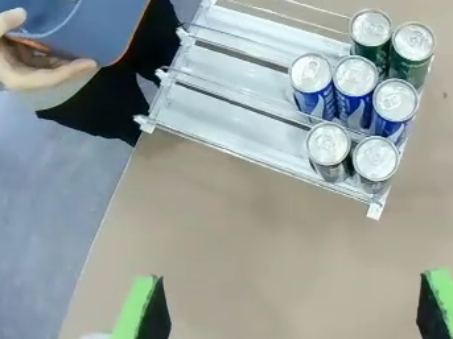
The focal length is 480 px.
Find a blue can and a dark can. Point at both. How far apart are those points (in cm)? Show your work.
Blue can: at (311, 71), depth ≈ 55.0 cm
Dark can: at (328, 140), depth ≈ 54.2 cm
Offset across the image ≈ 8.2 cm
Depth offset = 55.0 - 54.2 = 0.8 cm
Straight-line distance = sqrt(offset across the image^2 + depth offset^2) = sqrt(8.2^2 + 0.8^2) = 8.2 cm
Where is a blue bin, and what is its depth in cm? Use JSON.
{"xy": [94, 28], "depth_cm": 42.0}
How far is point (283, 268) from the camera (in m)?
0.630
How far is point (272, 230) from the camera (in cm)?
64.6
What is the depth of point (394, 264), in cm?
61.3
